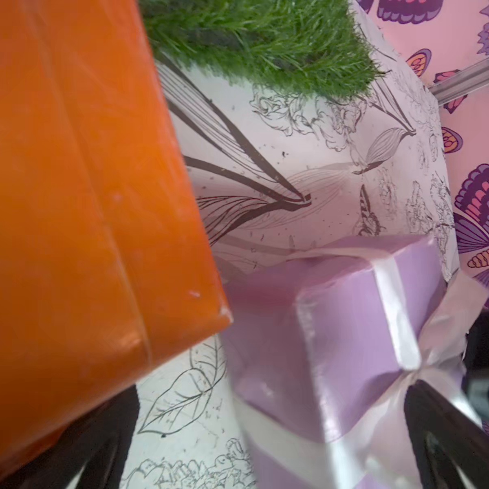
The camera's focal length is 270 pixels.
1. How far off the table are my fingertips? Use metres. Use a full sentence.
The tool tip's height over the table is 0.074 meters.
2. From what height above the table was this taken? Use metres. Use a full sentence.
The lens's height over the table is 0.150 meters.
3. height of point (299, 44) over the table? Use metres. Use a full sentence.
Measured up from the table, point (299, 44) is at 0.032 meters.
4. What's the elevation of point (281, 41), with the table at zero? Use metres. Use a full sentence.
Relative to the table, the height of point (281, 41) is 0.032 meters.
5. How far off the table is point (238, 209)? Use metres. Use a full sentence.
Point (238, 209) is 0.000 meters above the table.
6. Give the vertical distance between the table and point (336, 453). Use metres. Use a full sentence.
Relative to the table, the height of point (336, 453) is 0.076 meters.
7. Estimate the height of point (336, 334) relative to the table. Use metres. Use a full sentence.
Point (336, 334) is 0.078 meters above the table.
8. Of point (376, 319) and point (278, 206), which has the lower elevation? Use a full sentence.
The one that's lower is point (278, 206).
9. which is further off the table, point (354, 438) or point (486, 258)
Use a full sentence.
The one that's higher is point (354, 438).
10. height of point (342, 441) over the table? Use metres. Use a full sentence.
Relative to the table, the height of point (342, 441) is 0.078 meters.
